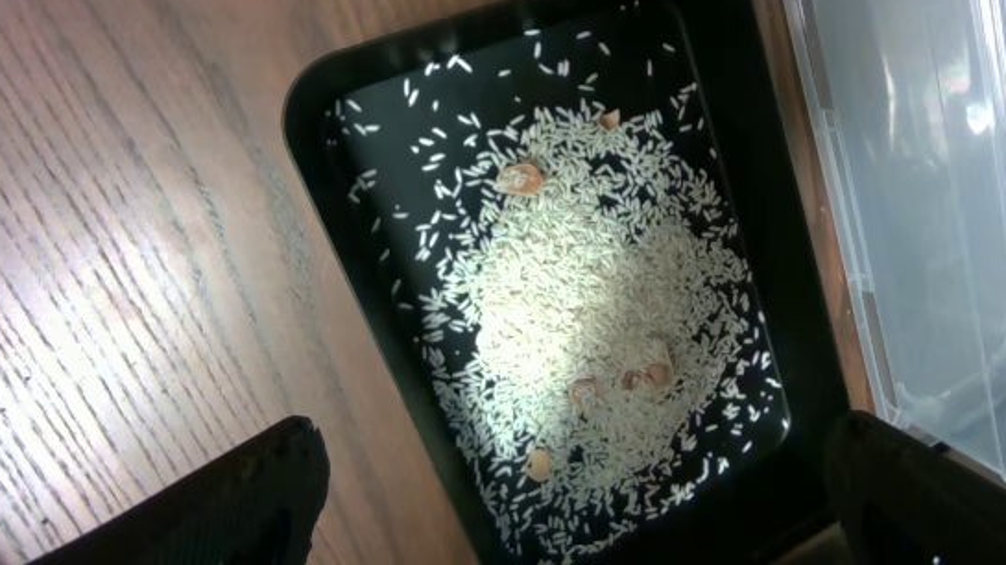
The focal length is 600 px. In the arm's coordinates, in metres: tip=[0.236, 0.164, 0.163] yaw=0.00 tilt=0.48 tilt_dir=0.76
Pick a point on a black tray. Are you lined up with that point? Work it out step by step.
Black tray: pixel (748, 512)
Spot straight below the gripper: (429, 261)
Error right in the picture ≈ 0.164 m
Error up in the picture ≈ -0.145 m
Picture right, in the arm's axes = (cos(yaw), sin(yaw)) = (cos(0.00), sin(0.00)) = (1.000, 0.000)
Picture up, in the arm's axes = (-sin(yaw), cos(yaw)) = (0.000, 1.000)
Move = error right * picture right + error up * picture up = 0.164 * (1.000, 0.000) + (-0.145) * (0.000, 1.000) = (0.164, -0.145) m
New position = tip + move = (0.236, 0.164) + (0.164, -0.145) = (0.400, 0.019) m
Length of the move = sqrt(0.164^2 + (-0.145)^2) = 0.219 m
Lined up (within 0.02 m)? 0.219 >= 0.02, so no
